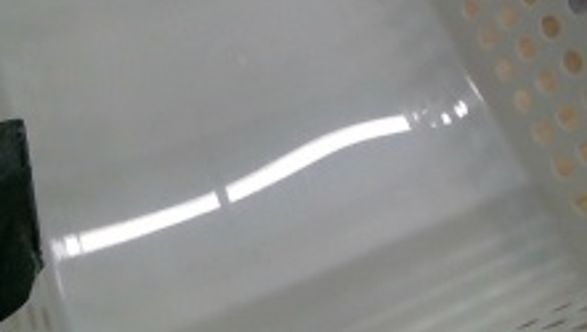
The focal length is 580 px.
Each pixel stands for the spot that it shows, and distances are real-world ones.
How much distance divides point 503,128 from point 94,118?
0.171 metres

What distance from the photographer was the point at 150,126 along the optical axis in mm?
229

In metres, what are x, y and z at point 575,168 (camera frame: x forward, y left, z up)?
(0.225, -0.106, -0.001)

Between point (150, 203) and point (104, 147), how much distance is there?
0.029 meters

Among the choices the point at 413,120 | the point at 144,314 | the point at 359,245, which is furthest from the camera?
the point at 413,120

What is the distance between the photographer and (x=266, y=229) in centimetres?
22.4

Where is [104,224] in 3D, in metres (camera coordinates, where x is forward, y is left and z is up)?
(0.215, 0.071, -0.022)

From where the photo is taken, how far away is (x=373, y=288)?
0.732ft

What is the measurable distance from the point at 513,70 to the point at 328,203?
0.092 metres

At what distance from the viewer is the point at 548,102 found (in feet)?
0.740

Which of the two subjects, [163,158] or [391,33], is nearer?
[163,158]

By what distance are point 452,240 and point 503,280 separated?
2.4cm

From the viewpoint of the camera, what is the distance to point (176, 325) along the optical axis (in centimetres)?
20.8

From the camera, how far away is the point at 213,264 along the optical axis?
216 mm

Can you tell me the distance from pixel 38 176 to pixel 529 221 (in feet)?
0.641

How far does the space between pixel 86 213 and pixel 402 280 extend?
123 millimetres

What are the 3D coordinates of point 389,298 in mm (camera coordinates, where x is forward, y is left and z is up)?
(223, -36, -50)

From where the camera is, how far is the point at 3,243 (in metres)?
0.078

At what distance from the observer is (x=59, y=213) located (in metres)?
0.213

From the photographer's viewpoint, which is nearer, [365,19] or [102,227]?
[102,227]

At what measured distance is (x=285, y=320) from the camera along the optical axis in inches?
8.45

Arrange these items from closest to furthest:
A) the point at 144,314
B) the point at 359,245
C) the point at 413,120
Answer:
the point at 144,314 → the point at 359,245 → the point at 413,120

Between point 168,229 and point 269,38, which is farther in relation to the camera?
point 269,38
